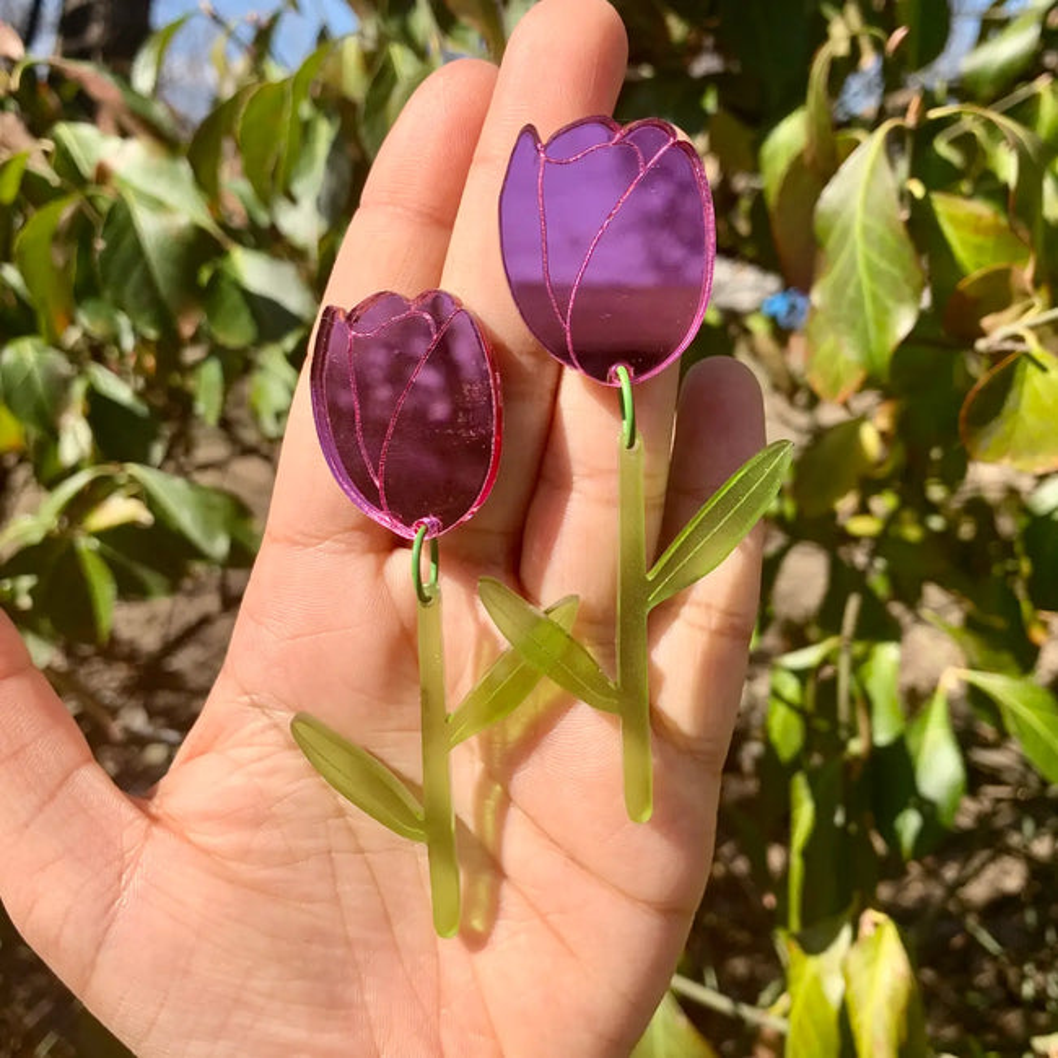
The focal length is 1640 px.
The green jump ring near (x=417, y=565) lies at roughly twenty-four centimetres from the camera.
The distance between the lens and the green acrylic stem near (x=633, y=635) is twenty-four centimetres.
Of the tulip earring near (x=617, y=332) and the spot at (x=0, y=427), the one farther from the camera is the spot at (x=0, y=427).
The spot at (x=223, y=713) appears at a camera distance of twenty-six centimetres.
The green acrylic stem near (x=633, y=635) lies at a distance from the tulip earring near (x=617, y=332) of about four centimetres.
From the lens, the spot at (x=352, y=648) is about twenty-five centimetres away.
